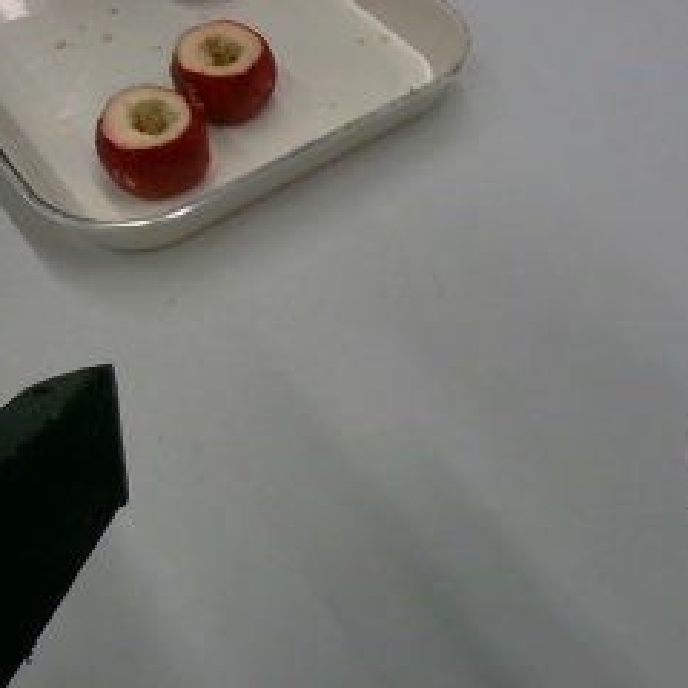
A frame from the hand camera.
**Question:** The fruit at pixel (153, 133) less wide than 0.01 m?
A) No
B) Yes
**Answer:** A) No

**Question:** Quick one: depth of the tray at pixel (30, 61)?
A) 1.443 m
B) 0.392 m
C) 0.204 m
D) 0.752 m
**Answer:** C) 0.204 m

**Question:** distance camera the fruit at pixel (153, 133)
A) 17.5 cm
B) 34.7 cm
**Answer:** A) 17.5 cm

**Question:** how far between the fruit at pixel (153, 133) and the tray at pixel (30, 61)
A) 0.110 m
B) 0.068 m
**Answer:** B) 0.068 m

